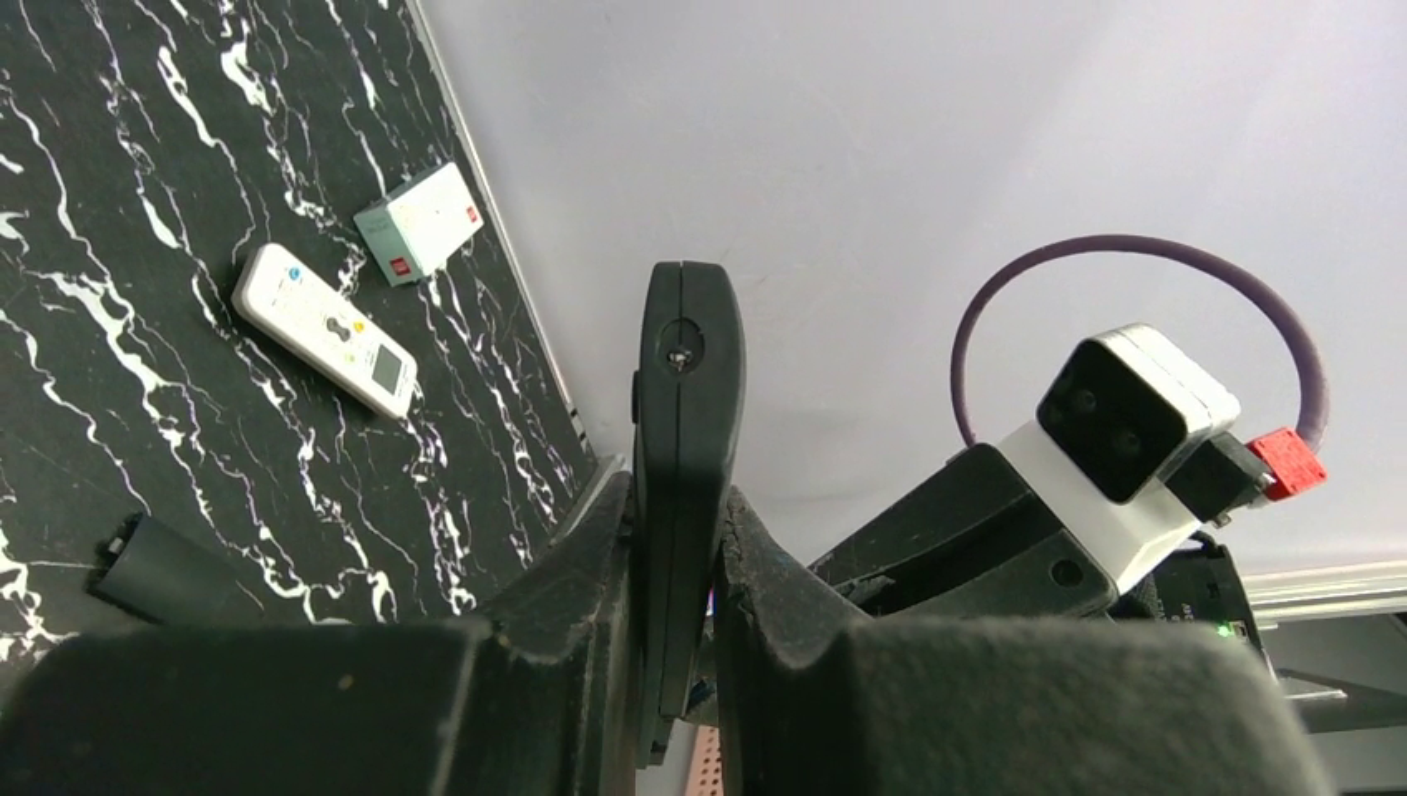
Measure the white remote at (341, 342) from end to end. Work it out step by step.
Physical span ≈ 13.1 cm
Opposite edges: (244, 267), (410, 396)
Span in pixels = √((410 − 244)² + (396 − 267)²) = 210 px
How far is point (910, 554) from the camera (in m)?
0.209
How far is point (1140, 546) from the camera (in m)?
0.208
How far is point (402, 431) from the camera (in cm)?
50.7
